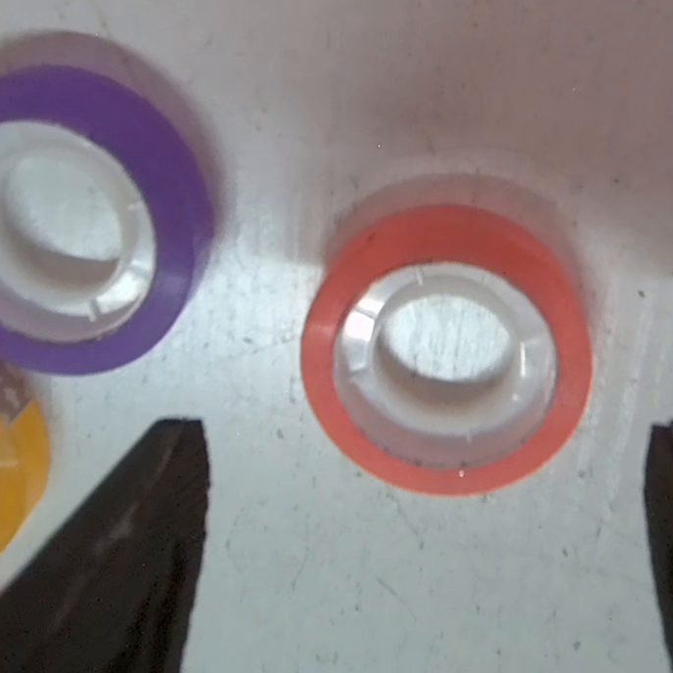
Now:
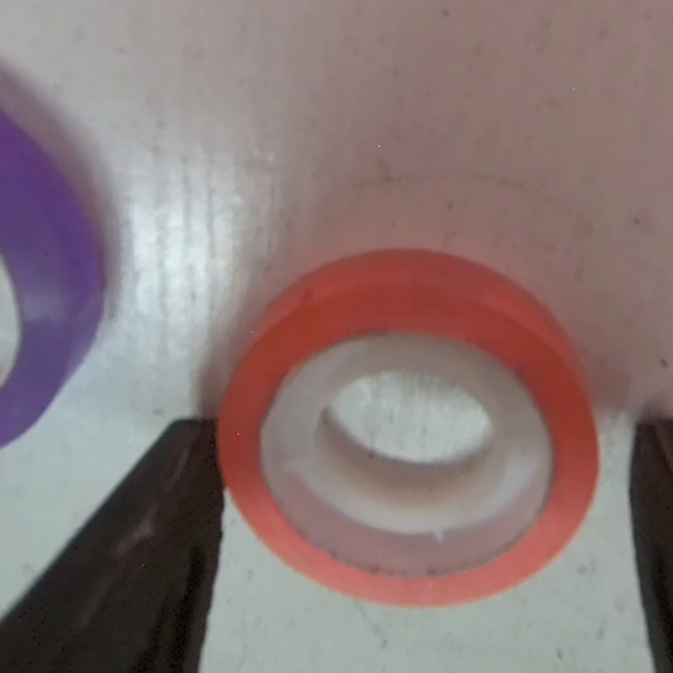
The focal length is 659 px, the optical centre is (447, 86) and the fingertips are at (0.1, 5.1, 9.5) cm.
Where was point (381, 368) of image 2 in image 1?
[425, 294]
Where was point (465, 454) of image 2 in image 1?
[488, 373]
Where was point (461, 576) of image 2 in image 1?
[486, 467]
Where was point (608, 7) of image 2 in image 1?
[592, 20]
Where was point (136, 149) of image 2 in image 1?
[245, 127]
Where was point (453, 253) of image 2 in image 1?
[479, 206]
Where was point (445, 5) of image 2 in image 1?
[475, 20]
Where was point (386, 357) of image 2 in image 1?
[429, 285]
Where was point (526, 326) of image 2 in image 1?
[537, 257]
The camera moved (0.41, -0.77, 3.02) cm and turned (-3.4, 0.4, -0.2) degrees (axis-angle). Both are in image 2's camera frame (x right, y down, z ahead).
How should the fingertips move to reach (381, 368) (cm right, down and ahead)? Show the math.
Same point in image 1: (425, 294)
Lens distortion: small
Corrected for the turn = (425, 294) rotated by (3.4, -0.4, 0.2) degrees = (420, 252)
Parallax in y = 252 - 368 = -116 px
Pixels from centre = 252 - 86 = 166 px
Depth = (focal length * move down - pixels from centre * move ahead) / parallax = (659 * (-0.77) - 166 * 3.02) / (-116) = (-507.43 - 501.32) / (-116) = -1008.75 / (-116) = 8.7 cm
Right of the camera ~ -0.9 cm
Down from the camera ~ 3.5 cm
Offset = (right, down, depth) - fingertips = (-0.9, 3.5, 8.7) - (0.1, 5.1, 9.5) = (-1.0, -1.6, -0.8) cm
If I closed now, would that point be between the fingertips? maybe
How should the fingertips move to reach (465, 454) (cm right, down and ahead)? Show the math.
Same point in image 1: (488, 373)
Lens distortion: small
Corrected for the turn = (488, 373) rotated by (3.4, -0.4, 0.2) degrees = (482, 328)
Parallax in y = 328 - 454 = -126 px
Pixels from centre = 328 - 86 = 242 px
Depth = (focal length * move down - pixels from centre * move ahead) / parallax = (659 * (-0.77) - 242 * 3.02) / (-126) = (-507.43 - 730.84) / (-126) = -1238.27 / (-126) = 9.8 cm
Right of the camera ~ 0.3 cm
Down from the camera ~ 5.1 cm
Offset = (right, down, depth) - fingertips = (0.3, 5.1, 9.8) - (0.1, 5.1, 9.5) = (0.2, 0.0, 0.3) cm
If I closed now, would that point be between the fingertips? yes
